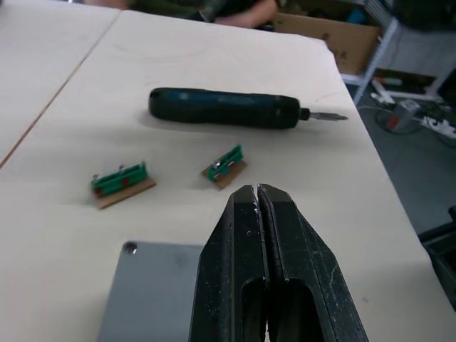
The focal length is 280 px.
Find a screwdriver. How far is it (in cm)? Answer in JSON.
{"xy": [181, 105], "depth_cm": 30.4}
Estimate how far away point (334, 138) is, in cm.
34.1
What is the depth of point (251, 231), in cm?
6.8
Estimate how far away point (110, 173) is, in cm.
26.3
